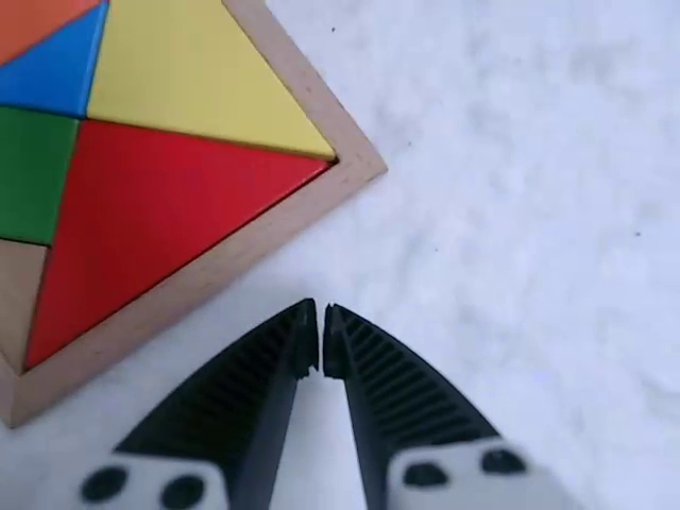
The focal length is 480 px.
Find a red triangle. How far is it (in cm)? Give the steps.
Position in the image: (154, 197)
Edge pixels: (82, 124), (179, 267)
Apparent span = √((179 − 82)² + (267 − 124)²) = 173 px
True span ≈ 4.6 cm
Distance from the camera = focal length × true span ÷ apparent span = 480 × 4.6 ÷ 173 = 12.8 cm
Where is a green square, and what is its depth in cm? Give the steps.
Position in the image: (36, 140)
Edge pixels: (20, 240), (39, 113)
Apparent span = √((39 − 20)² + (240 − 113)²) = 128 px
True span ≈ 3.4 cm
Distance from the camera = focal length × true span ÷ apparent span = 480 × 3.4 ÷ 128 = 12.8 cm
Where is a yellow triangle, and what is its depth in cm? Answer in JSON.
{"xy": [181, 69], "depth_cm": 12.9}
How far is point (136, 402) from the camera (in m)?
0.132
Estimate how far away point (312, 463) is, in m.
0.131
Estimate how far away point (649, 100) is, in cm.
14.0
